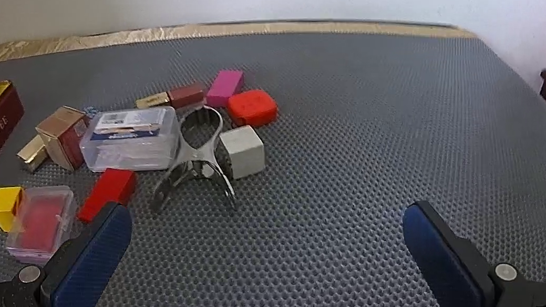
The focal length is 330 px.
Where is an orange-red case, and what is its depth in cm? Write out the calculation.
Position in the image: (252, 106)
Edge pixels: (229, 114), (276, 103)
Size in pixels = √((276 − 229)² + (114 − 103)²) = 48 px
Actual size ≈ 5.3 cm
Distance = focal length × actual size ÷ size in pixels = 330 × 5.3 ÷ 48 = 36.4 cm
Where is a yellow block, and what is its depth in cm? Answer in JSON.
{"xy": [4, 202], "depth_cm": 22.6}
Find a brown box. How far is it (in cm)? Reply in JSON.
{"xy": [62, 136], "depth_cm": 27.9}
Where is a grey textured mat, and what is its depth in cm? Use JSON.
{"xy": [348, 173], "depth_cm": 31.2}
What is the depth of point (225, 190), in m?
0.29
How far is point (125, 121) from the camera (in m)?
0.30
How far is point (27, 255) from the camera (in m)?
0.20
